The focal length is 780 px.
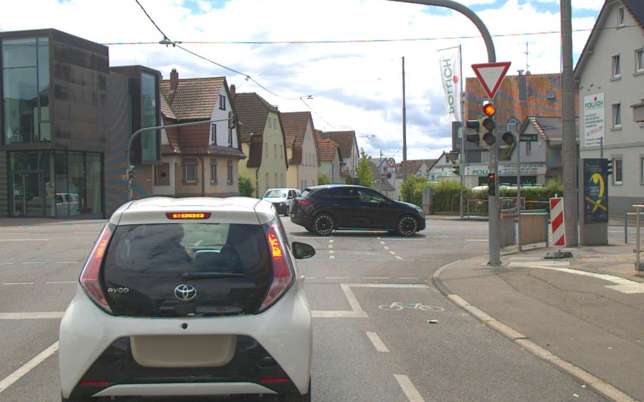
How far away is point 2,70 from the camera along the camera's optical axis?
138ft

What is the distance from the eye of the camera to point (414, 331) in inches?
347

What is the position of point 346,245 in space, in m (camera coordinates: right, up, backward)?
(0.73, -1.25, -23.00)

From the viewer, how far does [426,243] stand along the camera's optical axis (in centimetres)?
2422

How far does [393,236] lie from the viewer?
1066 inches

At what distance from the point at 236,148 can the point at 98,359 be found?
64286mm

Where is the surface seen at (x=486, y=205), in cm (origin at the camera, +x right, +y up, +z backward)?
(946, -27, -4506)

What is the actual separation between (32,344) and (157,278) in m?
3.83

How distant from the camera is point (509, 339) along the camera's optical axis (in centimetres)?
845

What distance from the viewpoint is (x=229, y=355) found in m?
4.68

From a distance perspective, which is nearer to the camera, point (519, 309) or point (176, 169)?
point (519, 309)

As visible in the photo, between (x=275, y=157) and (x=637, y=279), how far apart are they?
225ft

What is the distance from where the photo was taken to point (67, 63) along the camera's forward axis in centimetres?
4259

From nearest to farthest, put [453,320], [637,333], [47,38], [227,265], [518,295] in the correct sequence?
[227,265] → [637,333] → [453,320] → [518,295] → [47,38]

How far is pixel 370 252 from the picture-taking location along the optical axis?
20.3 metres

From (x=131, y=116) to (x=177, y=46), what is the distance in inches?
847

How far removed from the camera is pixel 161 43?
2946cm

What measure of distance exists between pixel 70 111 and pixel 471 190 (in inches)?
927

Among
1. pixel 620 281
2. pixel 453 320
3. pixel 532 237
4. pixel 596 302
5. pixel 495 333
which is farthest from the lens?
pixel 532 237

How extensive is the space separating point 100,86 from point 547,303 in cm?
3959

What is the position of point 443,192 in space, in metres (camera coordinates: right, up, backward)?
(7.43, 0.48, -47.85)

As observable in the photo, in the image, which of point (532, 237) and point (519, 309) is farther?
point (532, 237)

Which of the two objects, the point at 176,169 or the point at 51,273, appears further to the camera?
the point at 176,169
